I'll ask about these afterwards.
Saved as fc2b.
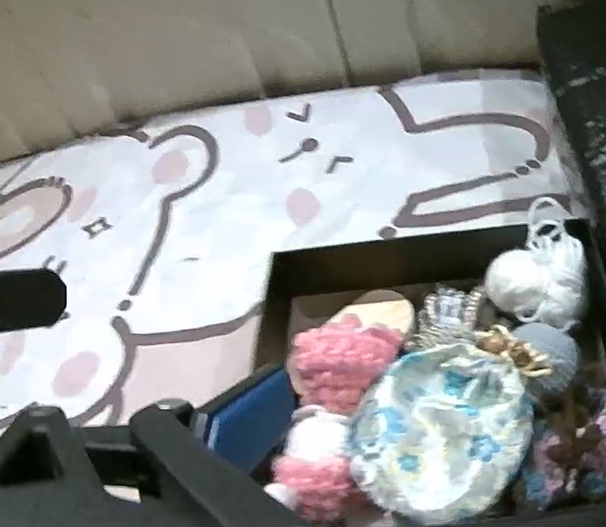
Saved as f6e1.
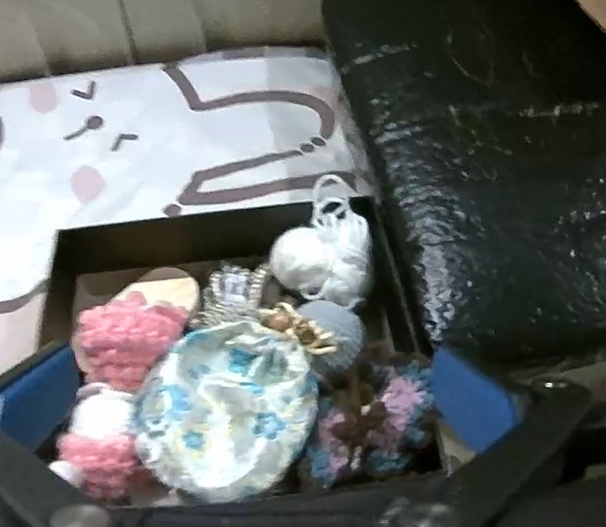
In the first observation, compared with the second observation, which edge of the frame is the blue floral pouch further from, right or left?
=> left
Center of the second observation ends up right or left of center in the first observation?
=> right
